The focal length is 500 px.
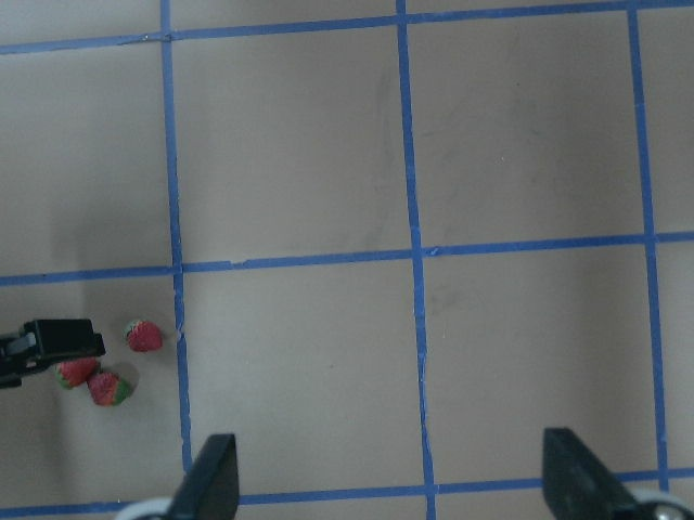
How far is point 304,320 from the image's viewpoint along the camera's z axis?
0.511 meters

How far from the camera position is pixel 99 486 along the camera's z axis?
51.0cm

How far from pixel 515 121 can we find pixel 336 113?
18.1 cm

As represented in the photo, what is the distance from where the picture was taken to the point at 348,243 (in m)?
0.511

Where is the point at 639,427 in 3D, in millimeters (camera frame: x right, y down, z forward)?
(295, 168, 508)

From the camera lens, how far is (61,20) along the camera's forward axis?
1.684 feet

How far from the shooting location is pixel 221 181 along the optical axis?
512 millimetres

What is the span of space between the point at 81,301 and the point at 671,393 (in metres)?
0.606

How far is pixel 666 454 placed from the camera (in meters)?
0.508

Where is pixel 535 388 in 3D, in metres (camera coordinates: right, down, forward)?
(0.189, 0.129, 0.509)

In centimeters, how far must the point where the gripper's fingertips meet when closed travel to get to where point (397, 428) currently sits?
36.9

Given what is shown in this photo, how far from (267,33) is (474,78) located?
215mm

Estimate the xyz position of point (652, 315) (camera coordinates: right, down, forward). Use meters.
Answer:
(0.308, 0.055, 0.509)

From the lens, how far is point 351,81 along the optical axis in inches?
20.13

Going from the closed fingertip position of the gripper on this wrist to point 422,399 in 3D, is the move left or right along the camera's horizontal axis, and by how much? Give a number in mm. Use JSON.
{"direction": "right", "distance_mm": 63}

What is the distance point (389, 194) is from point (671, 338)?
321mm

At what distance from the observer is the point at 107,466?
51.0 centimetres

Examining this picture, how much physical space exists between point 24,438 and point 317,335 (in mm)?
317

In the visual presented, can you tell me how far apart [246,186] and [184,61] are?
0.470 feet

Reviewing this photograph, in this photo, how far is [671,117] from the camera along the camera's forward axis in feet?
1.668

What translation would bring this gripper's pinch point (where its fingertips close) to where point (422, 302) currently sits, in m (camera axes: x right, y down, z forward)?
(0.063, -0.016, 0.350)

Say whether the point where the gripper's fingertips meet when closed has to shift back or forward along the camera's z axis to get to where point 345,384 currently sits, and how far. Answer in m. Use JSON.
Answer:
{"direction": "forward", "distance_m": 0.350}
